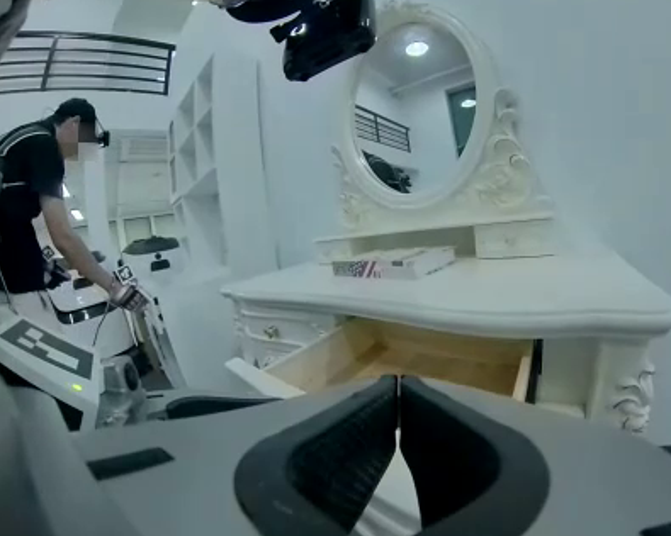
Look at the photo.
The 3D distance between the spot at (286, 441) and the spot at (357, 226) comes to thirty-four inches.
Between the spot at (286, 441) and the spot at (163, 279), the greater distance from the camera belongs to the spot at (163, 279).
From the viewpoint of this photo, the spot at (598, 406) is seven inches away.
The camera sees the spot at (447, 287) at a depth of fourteen inches.
The spot at (357, 226) has a depth from the camera of thirty-five inches.
